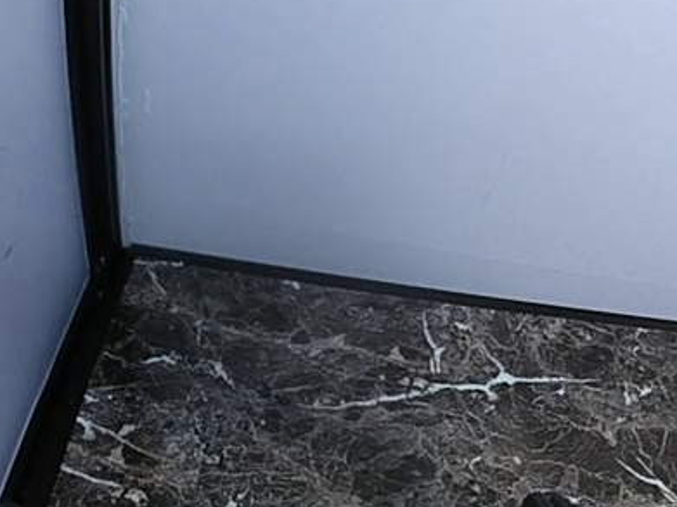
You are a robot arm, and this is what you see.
In this image, the depth of the spot at pixel (298,355) is roughly 50.1 cm.
The straight-line distance between the spot at pixel (127,333) and the spot at pixel (258,113) is 21.8 cm.
The depth of the spot at pixel (115,270) is 55.3 cm.
